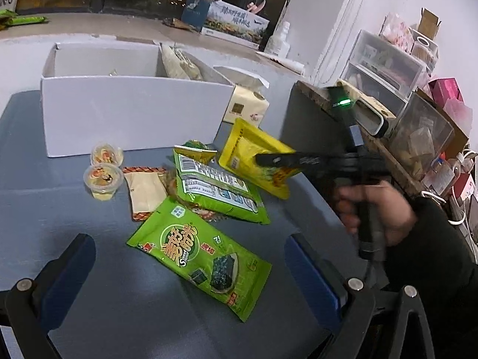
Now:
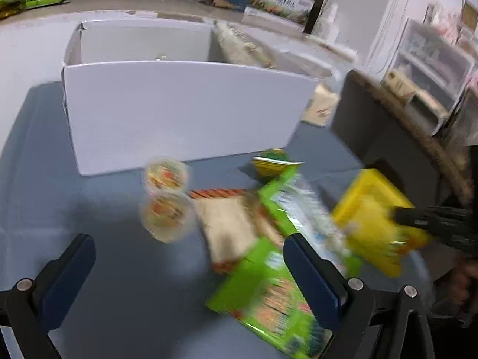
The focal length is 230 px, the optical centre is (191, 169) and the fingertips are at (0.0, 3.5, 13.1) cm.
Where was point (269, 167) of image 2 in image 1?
[187, 153]
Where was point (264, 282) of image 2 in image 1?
[169, 227]
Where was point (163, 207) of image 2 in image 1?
[99, 172]
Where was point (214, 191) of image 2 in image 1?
[141, 168]
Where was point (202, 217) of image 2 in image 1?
[129, 184]
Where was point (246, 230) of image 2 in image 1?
[160, 193]
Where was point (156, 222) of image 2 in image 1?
[94, 183]
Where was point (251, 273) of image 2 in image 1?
[160, 220]
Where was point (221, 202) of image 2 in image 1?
[144, 174]
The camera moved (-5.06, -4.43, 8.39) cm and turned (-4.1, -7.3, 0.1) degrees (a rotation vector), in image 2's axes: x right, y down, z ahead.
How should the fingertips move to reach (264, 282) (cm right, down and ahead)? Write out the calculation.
In image 1: (169, 227)
Lens distortion: too large to triangulate
Depth by eye ≈ 15.9 cm
Right of the camera ≈ 5.8 cm
Down from the camera ≈ 9.0 cm
From the fingertips = (right, down, depth) - fingertips = (5.8, 9.0, 15.9) - (0.0, 3.5, 13.1) = (5.8, 5.5, 2.8) cm
Between the fingers? no
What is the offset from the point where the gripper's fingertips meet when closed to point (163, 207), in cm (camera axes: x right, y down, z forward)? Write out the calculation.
In image 1: (99, 172)
Lens distortion: small
Without the rotation = (99, 172) rotated by (4.1, 7.3, -0.1) degrees = (131, 156)
Shift in y = 156 - 207 = -51 px
Pixels from centre = 156 - 169 = -13 px
Depth = (focal length * move down - pixels from centre * move ahead) / shift = (230 * (-4.43) - (-13) * 8.39) / (-51) = (-1018.9 - (-109.07)) / (-51) = -909.83 / (-51) = 17.8 cm
Right of the camera = (x - centre x) * depth / focal length = (163 - 191) * 17.8 / 230 = -2.2 cm
Down from the camera = (y - centre y) * depth / focal length = (207 - 169) * 17.8 / 230 = 2.9 cm
From the fingertips = (right, down, depth) - fingertips = (-2.2, 2.9, 17.8) - (0.0, 3.5, 13.1) = (-2.2, -0.6, 4.7) cm
Between the fingers? no
